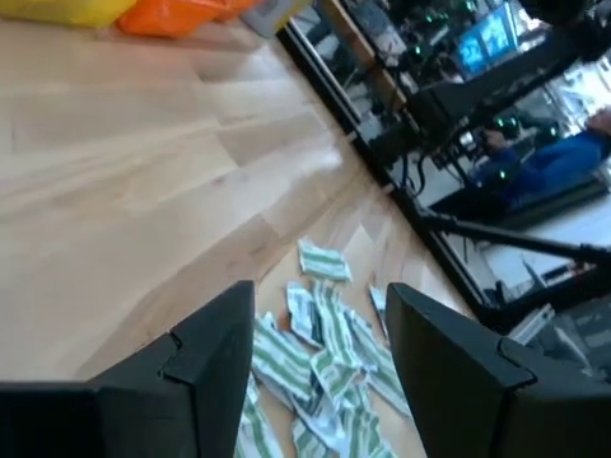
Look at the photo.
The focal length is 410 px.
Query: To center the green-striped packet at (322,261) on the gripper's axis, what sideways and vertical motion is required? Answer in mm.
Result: right: 29, down: 107
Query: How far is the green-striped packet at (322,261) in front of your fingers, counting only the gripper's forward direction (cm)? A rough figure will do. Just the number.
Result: 27
